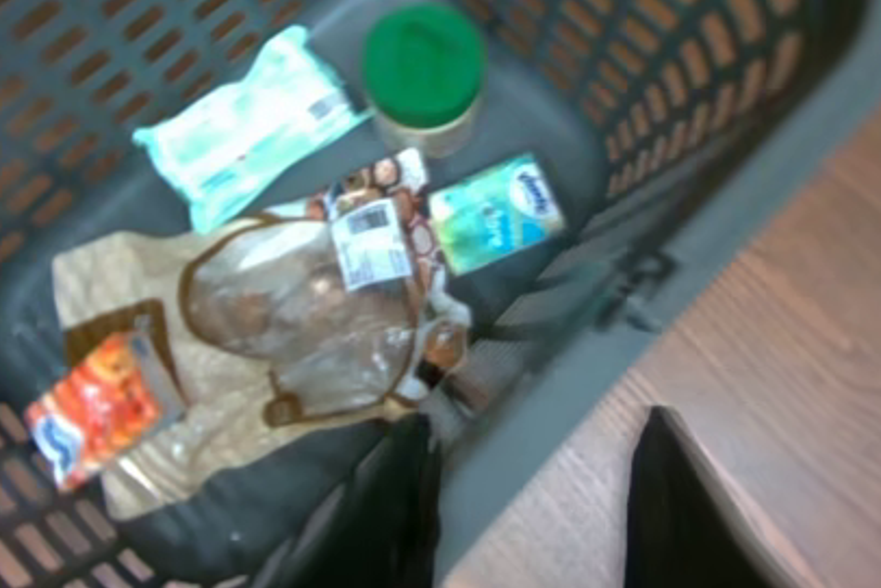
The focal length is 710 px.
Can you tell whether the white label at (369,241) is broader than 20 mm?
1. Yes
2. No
1
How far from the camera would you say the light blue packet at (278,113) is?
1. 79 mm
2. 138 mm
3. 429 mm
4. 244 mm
3
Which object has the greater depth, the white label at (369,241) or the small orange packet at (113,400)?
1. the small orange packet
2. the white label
2
